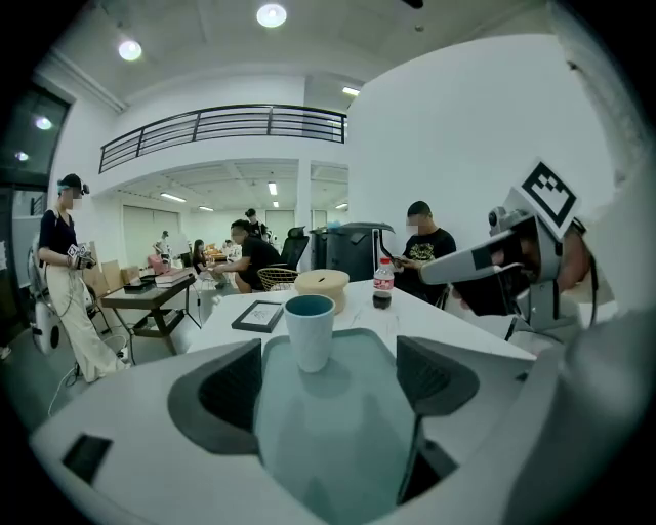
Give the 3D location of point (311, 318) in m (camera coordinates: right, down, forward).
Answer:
(-0.024, 0.073, 0.200)

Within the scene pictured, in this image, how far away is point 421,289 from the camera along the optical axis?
3.278 feet

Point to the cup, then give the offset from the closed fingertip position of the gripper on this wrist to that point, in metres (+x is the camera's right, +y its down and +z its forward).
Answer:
(310, 330), offset (-0.034, 0.040, 0.095)

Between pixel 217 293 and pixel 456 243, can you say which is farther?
pixel 217 293

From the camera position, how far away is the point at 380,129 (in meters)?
1.697

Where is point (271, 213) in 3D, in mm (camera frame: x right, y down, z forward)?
(-2051, -1778, 5162)

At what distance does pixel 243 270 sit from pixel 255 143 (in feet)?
7.829

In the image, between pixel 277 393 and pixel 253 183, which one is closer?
pixel 277 393

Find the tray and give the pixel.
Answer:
(329,440)

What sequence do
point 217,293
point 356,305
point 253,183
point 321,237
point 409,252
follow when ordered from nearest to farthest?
point 356,305
point 409,252
point 321,237
point 217,293
point 253,183

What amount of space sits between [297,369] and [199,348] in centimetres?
24.2

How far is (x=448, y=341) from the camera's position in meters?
0.285

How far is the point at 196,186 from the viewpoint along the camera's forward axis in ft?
10.493

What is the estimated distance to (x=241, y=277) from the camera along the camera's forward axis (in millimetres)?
1496

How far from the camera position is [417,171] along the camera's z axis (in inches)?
51.52

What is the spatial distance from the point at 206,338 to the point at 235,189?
5.080m

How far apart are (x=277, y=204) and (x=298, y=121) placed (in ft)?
9.491

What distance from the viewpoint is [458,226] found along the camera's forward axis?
1.007 metres

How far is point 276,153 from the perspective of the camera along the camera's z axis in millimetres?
2319
